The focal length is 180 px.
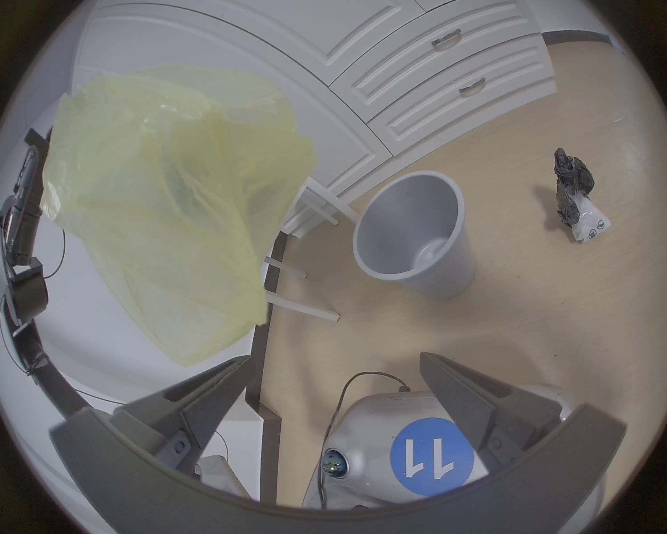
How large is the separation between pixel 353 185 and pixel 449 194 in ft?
1.97

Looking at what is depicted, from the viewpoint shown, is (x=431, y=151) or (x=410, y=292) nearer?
(x=410, y=292)

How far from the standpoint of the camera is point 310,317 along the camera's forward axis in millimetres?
810

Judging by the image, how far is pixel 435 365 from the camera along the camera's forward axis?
0.08m

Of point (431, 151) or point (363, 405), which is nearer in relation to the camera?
point (363, 405)

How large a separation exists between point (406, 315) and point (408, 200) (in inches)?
12.01

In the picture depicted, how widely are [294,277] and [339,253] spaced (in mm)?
390

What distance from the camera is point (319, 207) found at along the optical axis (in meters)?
0.85

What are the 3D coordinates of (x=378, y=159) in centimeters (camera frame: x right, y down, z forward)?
(18.8, -44.6, 66.5)

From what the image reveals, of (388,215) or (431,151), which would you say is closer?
(388,215)

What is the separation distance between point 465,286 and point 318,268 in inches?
26.36

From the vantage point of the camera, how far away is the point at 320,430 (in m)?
0.52

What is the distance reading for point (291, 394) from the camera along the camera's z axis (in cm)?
71.1

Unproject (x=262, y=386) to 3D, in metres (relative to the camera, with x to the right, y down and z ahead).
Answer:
(-0.419, 0.705, 0.912)

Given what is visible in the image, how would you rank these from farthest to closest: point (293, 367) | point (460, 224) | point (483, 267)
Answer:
point (293, 367) → point (483, 267) → point (460, 224)

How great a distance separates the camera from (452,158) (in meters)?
0.52

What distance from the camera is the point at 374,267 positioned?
1.195 feet

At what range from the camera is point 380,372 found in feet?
1.50

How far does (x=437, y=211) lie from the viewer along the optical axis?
0.37m

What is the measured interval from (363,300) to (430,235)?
304 mm

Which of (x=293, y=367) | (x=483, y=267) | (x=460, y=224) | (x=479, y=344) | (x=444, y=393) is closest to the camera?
(x=444, y=393)

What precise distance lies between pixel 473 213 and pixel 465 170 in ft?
0.58

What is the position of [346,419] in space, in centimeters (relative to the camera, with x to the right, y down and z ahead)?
(2.1, 24.2, 23.6)
